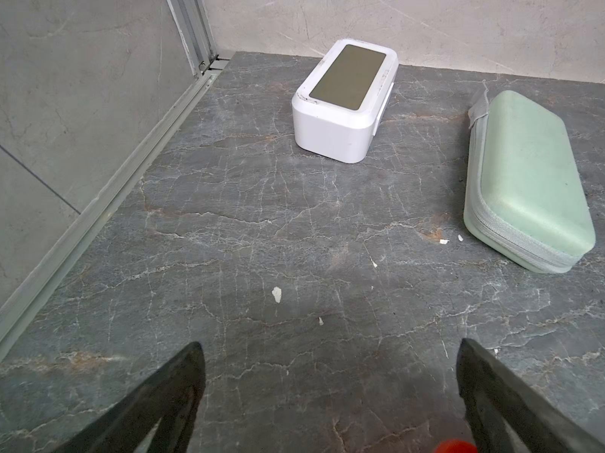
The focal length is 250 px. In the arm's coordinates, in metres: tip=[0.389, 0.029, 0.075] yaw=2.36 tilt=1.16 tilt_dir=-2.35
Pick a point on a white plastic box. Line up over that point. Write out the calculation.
White plastic box: pixel (343, 95)
Going straight down, the gripper lands at: (329, 389)
Offset right in the image ≈ 0.013 m
Offset up in the image ≈ 0.201 m
Image right, in the arm's axes = (cos(yaw), sin(yaw)) = (cos(2.36), sin(2.36)) = (-0.710, 0.704)
Image up, in the arm's axes = (-sin(yaw), cos(yaw)) = (-0.704, -0.710)
Move = offset right × image right + offset up × image up = 0.013 × (-0.710, 0.704) + 0.201 × (-0.704, -0.710) = (-0.151, -0.134) m
Target = tip + move = (0.389, 0.029) + (-0.151, -0.134) = (0.238, -0.105) m
Distance to move = √((-0.151)² + (-0.134)²) = 0.202 m
Already lined up (within 0.02 m)? 0.202 ≥ 0.02, so no
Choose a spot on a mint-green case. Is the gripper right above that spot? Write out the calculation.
Mint-green case: pixel (526, 214)
Going straight down, the gripper lands at: (329, 389)
Offset right in the image ≈ 0.123 m
Offset up in the image ≈ 0.079 m
Image right, in the arm's axes = (cos(yaw), sin(yaw)) = (cos(2.36), sin(2.36)) = (-0.710, 0.704)
Image up, in the arm's axes = (-sin(yaw), cos(yaw)) = (-0.704, -0.710)
Move = offset right × image right + offset up × image up = 0.123 × (-0.710, 0.704) + 0.079 × (-0.704, -0.710) = (-0.143, 0.031) m
Target = tip + move = (0.389, 0.029) + (-0.143, 0.031) = (0.246, 0.060) m
Distance to move = √((-0.143)² + 0.031²) = 0.146 m
Lined up (within 0.02 m)? 0.146 ≥ 0.02, so no
